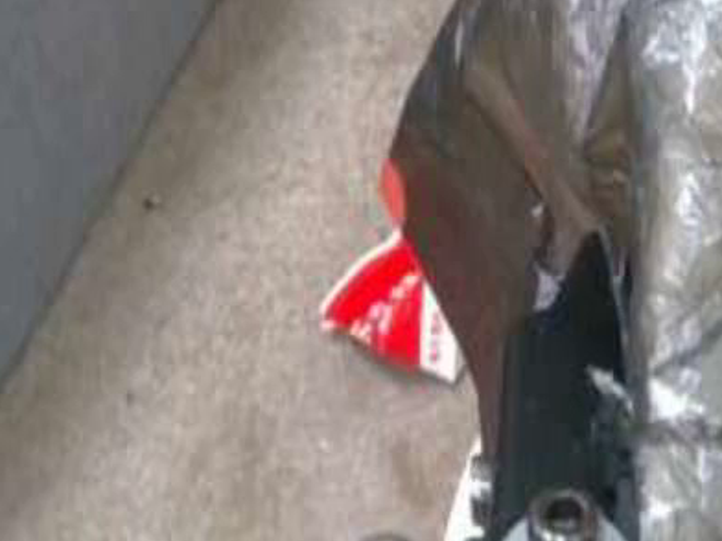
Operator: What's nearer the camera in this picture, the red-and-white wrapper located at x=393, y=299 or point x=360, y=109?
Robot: the red-and-white wrapper located at x=393, y=299
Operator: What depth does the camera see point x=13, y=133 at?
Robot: 58.9 cm
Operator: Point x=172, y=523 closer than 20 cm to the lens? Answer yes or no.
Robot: no
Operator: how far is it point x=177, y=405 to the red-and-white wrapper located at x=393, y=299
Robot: 15.4 cm
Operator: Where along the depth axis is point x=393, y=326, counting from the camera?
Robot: 55.1 cm
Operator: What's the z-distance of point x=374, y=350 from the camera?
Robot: 55.7 cm
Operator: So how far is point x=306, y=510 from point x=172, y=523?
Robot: 8.2 cm
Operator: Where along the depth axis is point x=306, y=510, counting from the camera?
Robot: 55.7 cm
